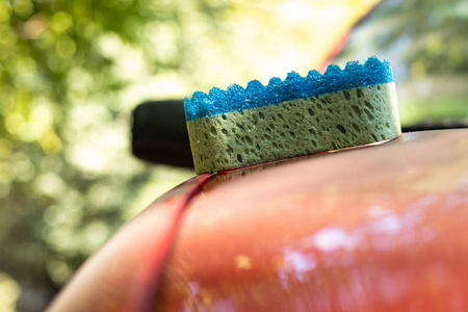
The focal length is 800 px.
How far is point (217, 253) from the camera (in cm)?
78.8
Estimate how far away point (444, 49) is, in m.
1.732
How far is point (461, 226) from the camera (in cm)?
76.7
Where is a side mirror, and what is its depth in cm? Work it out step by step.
Position in the image: (161, 133)
Edges: (147, 102), (177, 165)
Span in pixels = √((177 − 147)² + (165 − 102)²) = 70 px
True span ≈ 15.0 cm
Distance = focal length × true span / span in pixels = 800 × 15.0 / 70 = 171.4 cm
